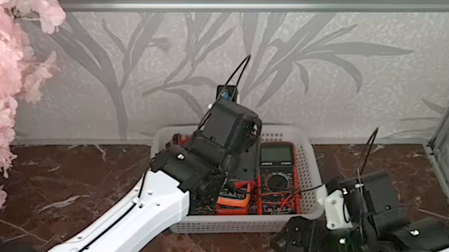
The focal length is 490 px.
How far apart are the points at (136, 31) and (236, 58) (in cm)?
22.6
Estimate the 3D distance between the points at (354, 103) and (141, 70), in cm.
52.3
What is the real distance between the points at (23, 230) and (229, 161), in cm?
56.7
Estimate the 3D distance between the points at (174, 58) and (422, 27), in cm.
53.0
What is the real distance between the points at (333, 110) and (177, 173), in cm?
72.6
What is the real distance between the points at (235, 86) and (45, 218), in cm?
56.2
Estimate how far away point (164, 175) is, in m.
0.613
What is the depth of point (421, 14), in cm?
101.4
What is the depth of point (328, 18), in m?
1.027
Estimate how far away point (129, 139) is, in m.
1.271
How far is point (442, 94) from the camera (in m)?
1.173
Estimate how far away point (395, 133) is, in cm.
127.0
